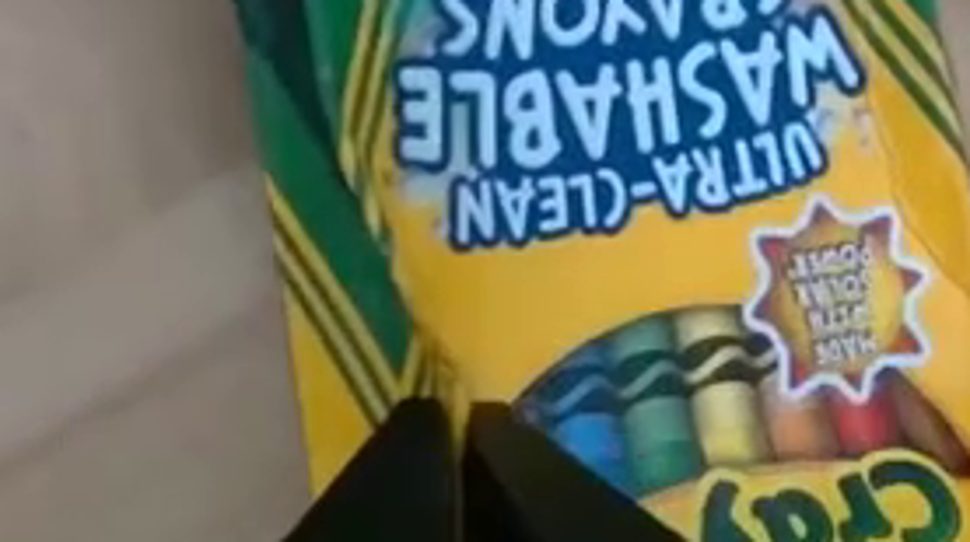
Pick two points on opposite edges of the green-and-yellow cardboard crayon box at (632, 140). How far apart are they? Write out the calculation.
Actual span ≈ 7.4 cm
Edge pixels: (271, 202), (954, 86)
Span in pixels = √((954 - 271)² + (202 - 86)²) = 693 px
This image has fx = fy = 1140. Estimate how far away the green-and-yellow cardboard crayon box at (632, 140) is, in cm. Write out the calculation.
Depth = focal length × actual span / span in pixels = 1140 × 7.4 / 693 = 12.2 cm
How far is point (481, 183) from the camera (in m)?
0.109
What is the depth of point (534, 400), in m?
0.108
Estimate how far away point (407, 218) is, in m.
0.108
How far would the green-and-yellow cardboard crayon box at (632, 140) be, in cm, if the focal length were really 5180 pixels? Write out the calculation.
Depth = focal length × actual span / span in pixels = 5180 × 7.4 / 693 = 55.3 cm
